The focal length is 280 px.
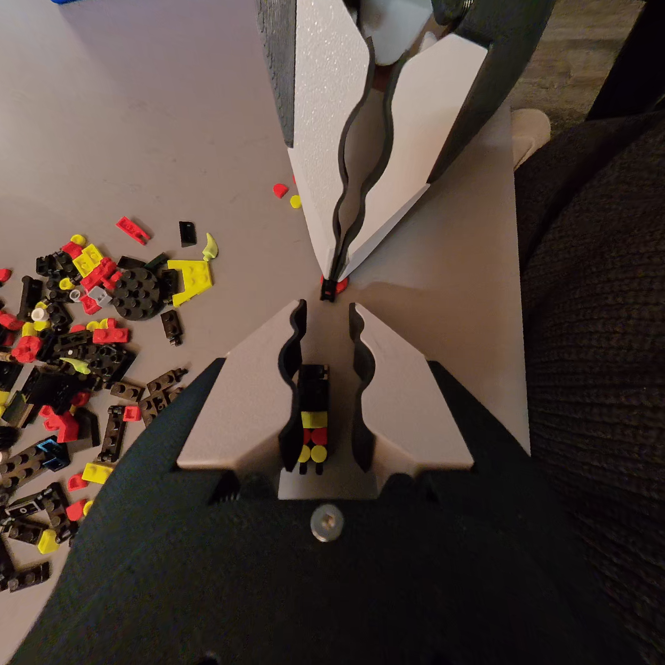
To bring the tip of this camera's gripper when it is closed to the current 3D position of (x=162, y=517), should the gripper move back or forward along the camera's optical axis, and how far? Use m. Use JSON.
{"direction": "back", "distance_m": 0.099}

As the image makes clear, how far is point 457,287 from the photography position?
0.162 m

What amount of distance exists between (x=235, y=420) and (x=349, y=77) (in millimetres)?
116

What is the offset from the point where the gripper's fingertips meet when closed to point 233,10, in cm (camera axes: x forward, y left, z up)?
(7.3, 8.0, 24.5)

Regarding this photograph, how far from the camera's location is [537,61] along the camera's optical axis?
1.116 metres

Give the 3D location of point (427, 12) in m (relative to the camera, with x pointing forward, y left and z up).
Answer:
(0.102, -0.035, 0.117)

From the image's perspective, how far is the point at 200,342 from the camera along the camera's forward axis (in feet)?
0.536

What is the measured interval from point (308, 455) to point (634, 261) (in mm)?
162

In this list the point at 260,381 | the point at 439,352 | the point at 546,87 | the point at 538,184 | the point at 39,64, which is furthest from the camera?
the point at 546,87

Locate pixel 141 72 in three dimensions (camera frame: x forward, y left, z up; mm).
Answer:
(216, 148, 201)

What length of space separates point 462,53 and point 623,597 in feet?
0.595

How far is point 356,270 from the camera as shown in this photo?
16.8 centimetres

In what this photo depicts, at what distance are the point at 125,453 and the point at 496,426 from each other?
0.091 metres

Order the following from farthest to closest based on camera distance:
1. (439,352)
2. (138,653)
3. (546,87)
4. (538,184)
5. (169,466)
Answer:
(546,87) > (538,184) > (439,352) > (169,466) > (138,653)

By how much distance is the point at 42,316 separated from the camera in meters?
0.166

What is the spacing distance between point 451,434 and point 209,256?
164 millimetres

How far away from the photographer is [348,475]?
14.2 cm

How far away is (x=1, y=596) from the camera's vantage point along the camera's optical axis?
13.8cm

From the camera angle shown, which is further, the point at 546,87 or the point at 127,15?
the point at 546,87

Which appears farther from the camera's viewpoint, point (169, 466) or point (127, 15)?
point (127, 15)

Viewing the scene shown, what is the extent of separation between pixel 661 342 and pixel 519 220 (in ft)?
0.352

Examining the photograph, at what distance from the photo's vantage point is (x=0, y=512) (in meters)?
0.144

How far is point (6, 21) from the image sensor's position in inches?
9.39

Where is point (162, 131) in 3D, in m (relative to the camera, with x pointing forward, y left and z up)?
(0.201, 0.123, 0.145)

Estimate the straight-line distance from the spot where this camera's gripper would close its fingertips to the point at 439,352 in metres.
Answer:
0.064

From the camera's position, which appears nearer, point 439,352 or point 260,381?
point 260,381

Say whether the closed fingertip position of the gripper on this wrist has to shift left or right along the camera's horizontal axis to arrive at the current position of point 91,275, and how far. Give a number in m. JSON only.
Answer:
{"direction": "left", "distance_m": 0.147}
